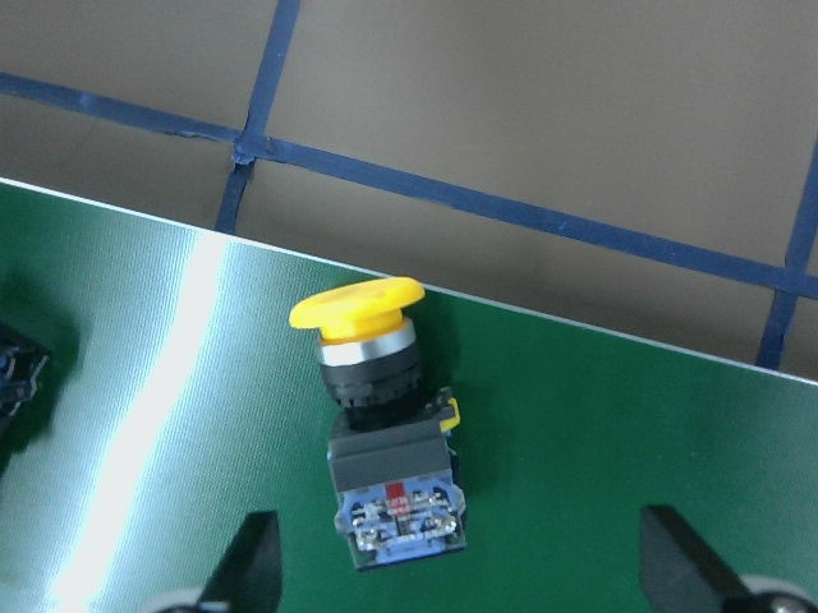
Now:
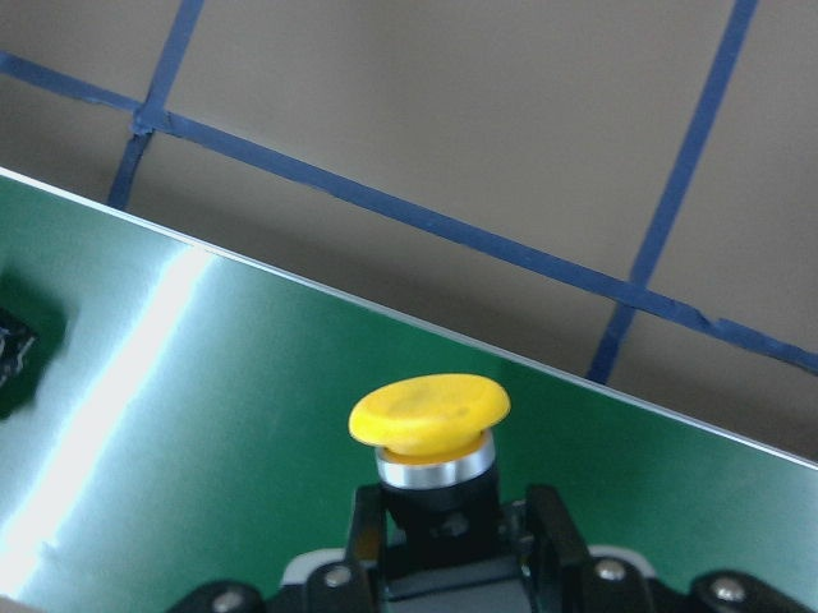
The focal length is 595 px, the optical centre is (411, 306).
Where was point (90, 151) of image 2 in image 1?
[189, 187]
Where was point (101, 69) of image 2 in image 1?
[194, 100]
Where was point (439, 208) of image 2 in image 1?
[569, 209]
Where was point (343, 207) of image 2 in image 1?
[465, 219]
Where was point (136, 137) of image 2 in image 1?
[238, 167]
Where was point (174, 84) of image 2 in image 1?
[273, 108]
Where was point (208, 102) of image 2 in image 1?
[312, 123]
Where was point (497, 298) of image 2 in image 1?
[643, 299]
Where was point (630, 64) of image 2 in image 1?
[759, 37]
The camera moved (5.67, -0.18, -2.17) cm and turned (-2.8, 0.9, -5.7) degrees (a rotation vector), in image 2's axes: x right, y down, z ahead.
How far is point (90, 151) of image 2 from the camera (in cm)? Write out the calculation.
Same point in image 1: (189, 187)
Lens distortion: small
With the camera's turn undone = (189, 187) rotated by (2.8, -0.9, 5.7) degrees = (190, 133)
Disparity in x = 190 - 90 = 100 px
Pixels from centre = 190 - 411 = -221 px
Depth = (focal length * move right - pixels from centre * move ahead) / disparity = (595 * 5.67 - (-221) * (-2.17)) / 100 = (3373.65 - 479.57) / 100 = 2894.08 / 100 = 28.9 cm
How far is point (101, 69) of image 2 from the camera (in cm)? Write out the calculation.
Same point in image 1: (194, 100)
Lens distortion: small
With the camera's turn undone = (194, 100) rotated by (2.8, -0.9, 5.7) degrees = (203, 44)
Disparity in x = 203 - 101 = 102 px
Pixels from centre = 203 - 411 = -208 px
Depth = (focal length * move right - pixels from centre * move ahead) / disparity = (595 * 5.67 - (-208) * (-2.17)) / 102 = (3373.65 - 451.36) / 102 = 2922.29 / 102 = 28.6 cm
